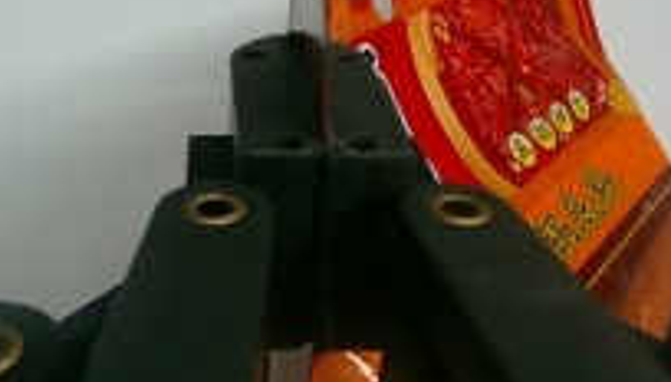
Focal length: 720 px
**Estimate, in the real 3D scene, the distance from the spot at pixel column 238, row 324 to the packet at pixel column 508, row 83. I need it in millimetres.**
128 millimetres

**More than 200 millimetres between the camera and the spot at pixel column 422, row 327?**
No

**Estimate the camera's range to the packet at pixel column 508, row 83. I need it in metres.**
0.174 metres

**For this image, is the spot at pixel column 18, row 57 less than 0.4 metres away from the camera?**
Yes

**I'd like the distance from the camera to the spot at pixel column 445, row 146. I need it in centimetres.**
15.8 centimetres

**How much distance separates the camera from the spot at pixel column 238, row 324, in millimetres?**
62 millimetres

